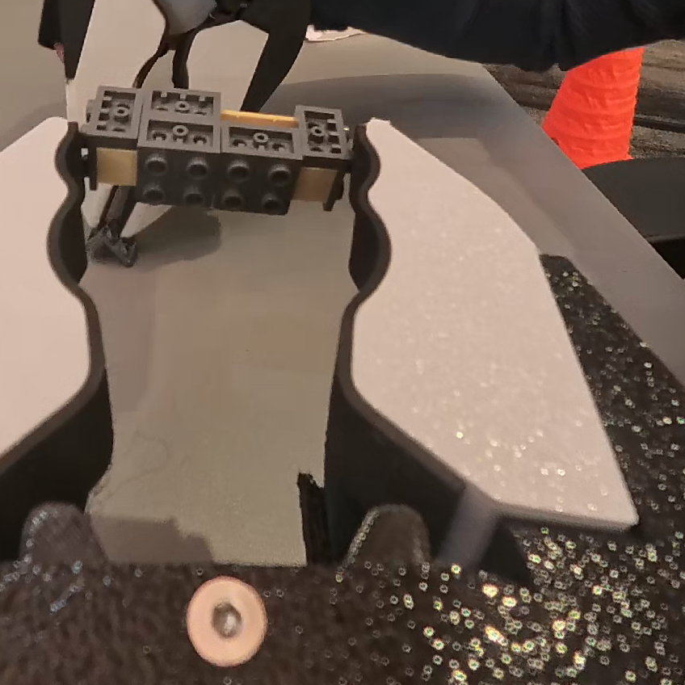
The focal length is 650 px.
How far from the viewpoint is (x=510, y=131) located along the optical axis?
16.56 inches

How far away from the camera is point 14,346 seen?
7.3 centimetres

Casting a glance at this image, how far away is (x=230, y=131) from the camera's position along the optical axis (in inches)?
4.71

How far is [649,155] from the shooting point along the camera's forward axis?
2.250 metres

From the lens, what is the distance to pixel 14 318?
3.01 inches

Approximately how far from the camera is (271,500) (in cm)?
19.4
